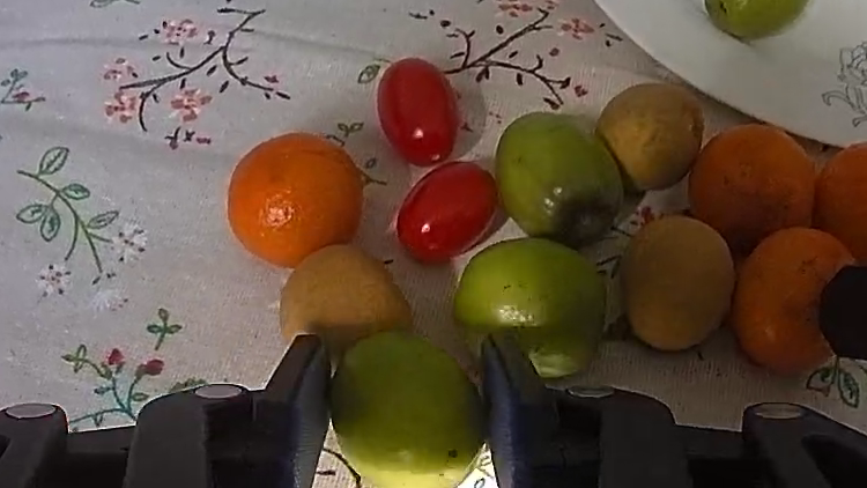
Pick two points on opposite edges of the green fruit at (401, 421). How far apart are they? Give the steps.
Real span ≈ 2.6 cm
Edge pixels: (364, 477), (446, 354)
Apparent span = √((446 − 364)² + (477 − 354)²) = 148 px
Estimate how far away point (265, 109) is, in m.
0.238
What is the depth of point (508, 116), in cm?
23.4
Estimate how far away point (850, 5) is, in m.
0.257
